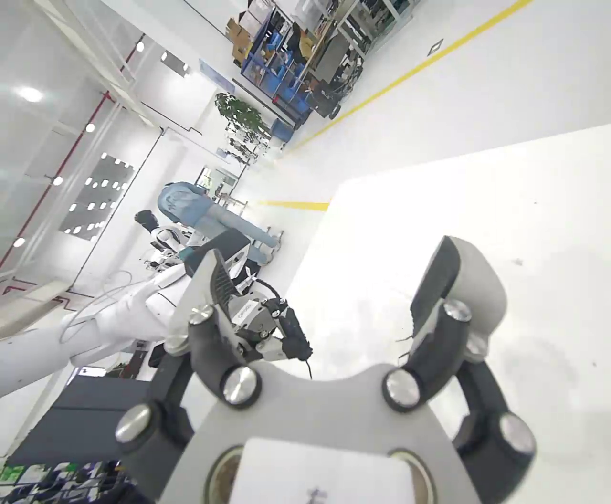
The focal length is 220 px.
the depth at the worktop near <526, 190> (metres)? 0.28 meters
point <193, 157> further than 3 meters from cam yes
Of point <361, 295> and point <326, 136>, which sits deeper in the scene? point <326, 136>
Check if point <302, 80> is closer to camera than point <131, 131>. yes
What is the true 3D distance from the worktop near <526, 190> to point <289, 57> (metres)? 5.05 meters
Point <289, 57> and point <574, 377>: which is further from the camera? point <289, 57>
